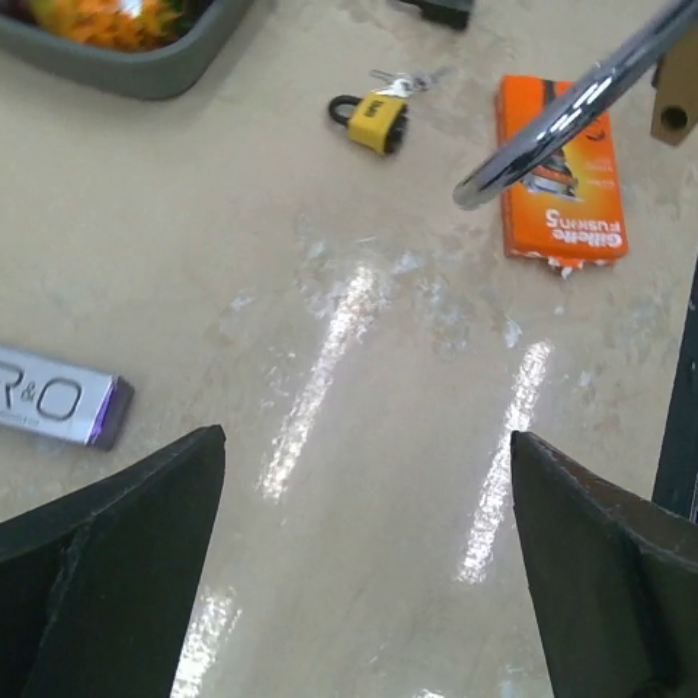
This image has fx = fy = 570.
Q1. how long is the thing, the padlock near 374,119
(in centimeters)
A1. 6.7

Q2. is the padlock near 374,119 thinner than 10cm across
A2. Yes.

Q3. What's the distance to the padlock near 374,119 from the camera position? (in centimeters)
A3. 46.8

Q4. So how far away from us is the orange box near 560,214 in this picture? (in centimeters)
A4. 47.1

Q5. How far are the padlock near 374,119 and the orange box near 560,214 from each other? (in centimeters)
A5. 17.3

